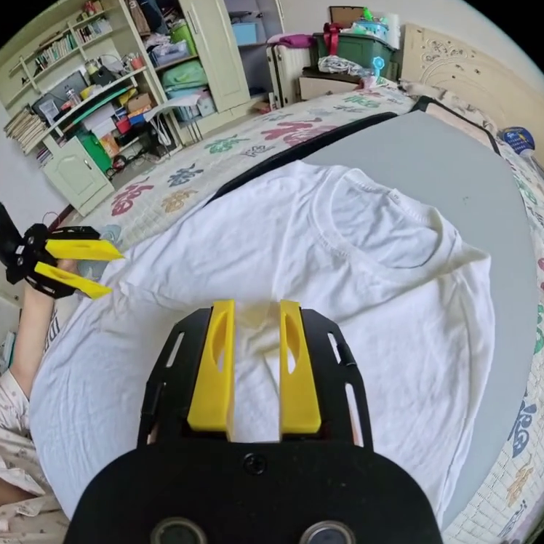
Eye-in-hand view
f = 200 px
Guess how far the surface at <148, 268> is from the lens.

9.5 in

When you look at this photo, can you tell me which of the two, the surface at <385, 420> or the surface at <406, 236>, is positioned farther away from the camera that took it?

the surface at <406, 236>

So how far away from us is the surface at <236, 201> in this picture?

10.6 in

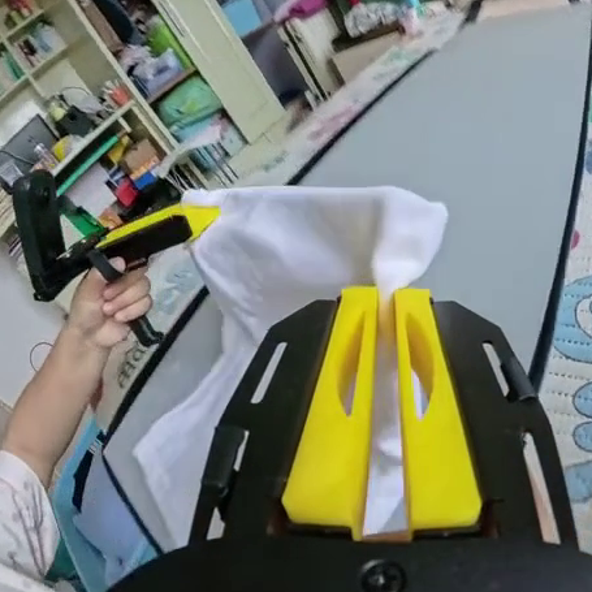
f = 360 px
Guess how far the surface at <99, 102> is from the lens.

93.7 in

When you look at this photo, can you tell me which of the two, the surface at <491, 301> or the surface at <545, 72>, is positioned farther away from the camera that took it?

the surface at <545, 72>

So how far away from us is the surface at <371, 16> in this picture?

67.9 in

